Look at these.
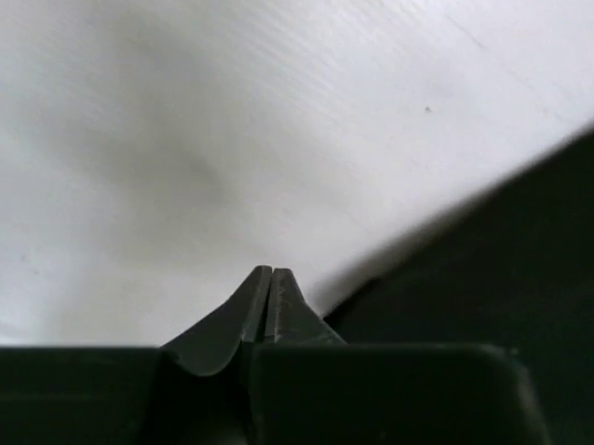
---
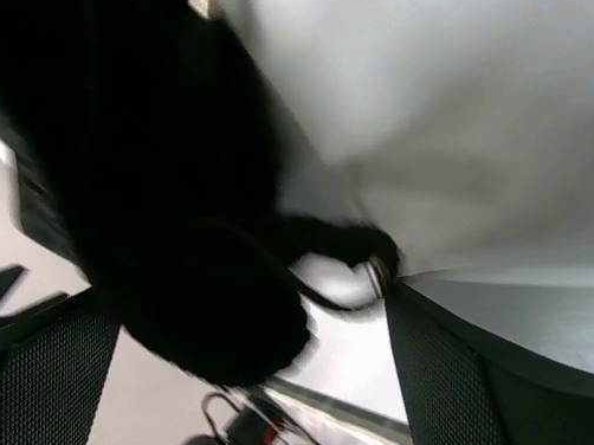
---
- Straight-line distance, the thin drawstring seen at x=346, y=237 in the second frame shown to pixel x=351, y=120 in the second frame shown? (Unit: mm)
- Roughly 38 millimeters in a straight line.
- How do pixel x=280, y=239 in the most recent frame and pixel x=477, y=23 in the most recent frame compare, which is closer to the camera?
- Pretty sure it's pixel x=477, y=23 in the most recent frame.
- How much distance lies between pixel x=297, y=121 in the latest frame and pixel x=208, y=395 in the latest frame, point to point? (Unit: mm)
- It comes to 863 millimeters.
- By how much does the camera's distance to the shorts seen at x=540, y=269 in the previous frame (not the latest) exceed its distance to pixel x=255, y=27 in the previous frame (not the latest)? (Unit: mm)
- 76 millimeters more distance.
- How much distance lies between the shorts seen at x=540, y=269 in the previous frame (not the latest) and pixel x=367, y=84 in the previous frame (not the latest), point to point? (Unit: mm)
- About 140 millimeters, straight-line.
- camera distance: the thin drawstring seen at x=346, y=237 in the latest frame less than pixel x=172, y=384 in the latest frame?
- yes
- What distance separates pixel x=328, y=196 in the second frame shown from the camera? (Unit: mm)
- The depth is 138 millimeters.
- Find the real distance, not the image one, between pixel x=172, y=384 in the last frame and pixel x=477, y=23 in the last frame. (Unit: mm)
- About 910 millimeters, straight-line.
